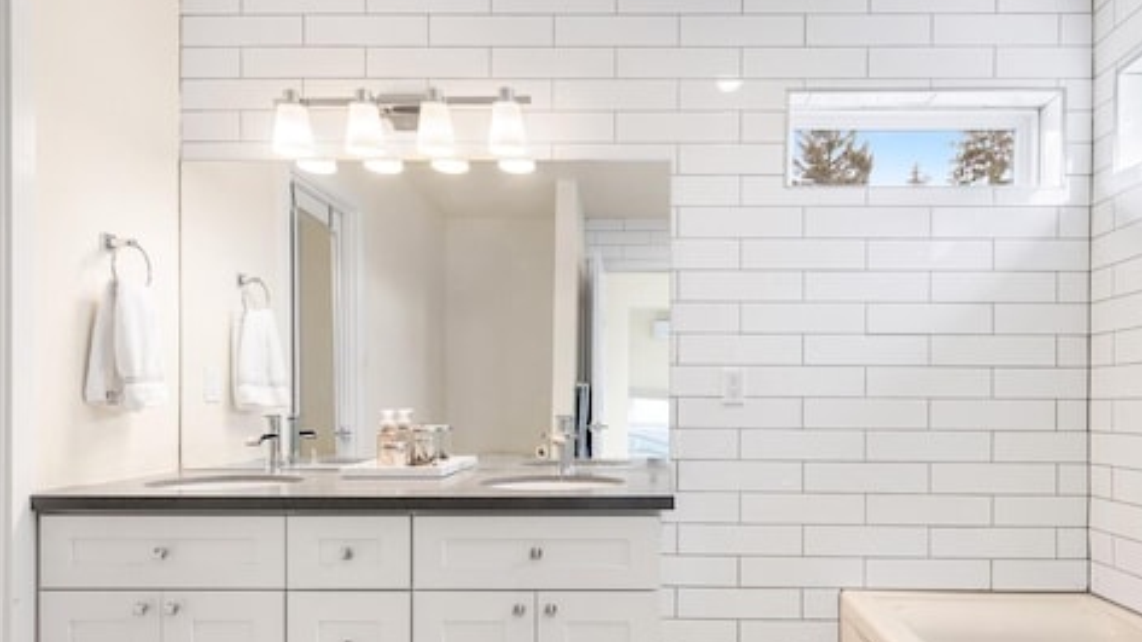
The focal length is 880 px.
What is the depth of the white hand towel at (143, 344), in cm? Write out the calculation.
Opposite edges: (128, 279), (140, 409)
Actual span: about 33.7 cm
Apparent span = sqrt((140 - 128)^2 + (409 - 279)^2) = 131 px
Distance from the camera = focal length * actual span / apparent span = 880 * 33.7 / 131 = 226.4 cm
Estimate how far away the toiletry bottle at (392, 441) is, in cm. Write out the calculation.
Opposite edges: (393, 408), (392, 467)
Actual span: about 17.4 cm
Apparent span = sqrt((393 - 392)^2 + (467 - 408)^2) = 59 px
Distance from the camera = focal length * actual span / apparent span = 880 * 17.4 / 59 = 259.5 cm
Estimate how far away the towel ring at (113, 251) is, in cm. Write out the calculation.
Opposite edges: (100, 246), (153, 264)
Actual span: about 14.9 cm
Apparent span = sqrt((153 - 100)^2 + (264 - 246)^2) = 56 px
Distance from the camera = focal length * actual span / apparent span = 880 * 14.9 / 56 = 234.1 cm
